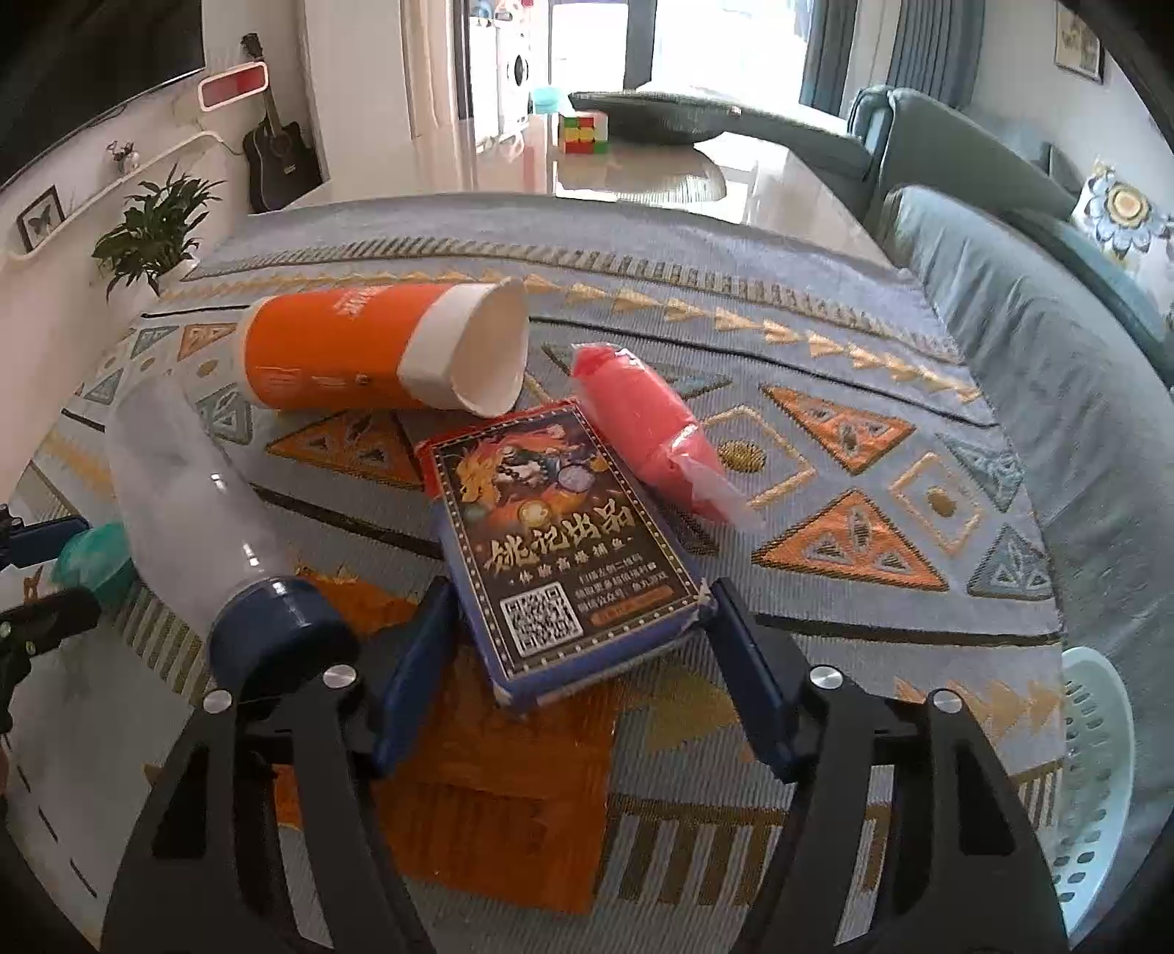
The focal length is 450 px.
Suppose the pink packet @ (653,430) and the cup swapped positions. From the camera's view, which side of the cup would the pink packet @ (653,430) sit on, left or right?
Answer:
left
Assuming the lens faces north, is the cup east or west of the pink packet @ (653,430)?
Answer:
west
If detections are sorted by top-left-origin y in ascending order, which comes first, the orange wrapper or the cup?
Answer:
the cup
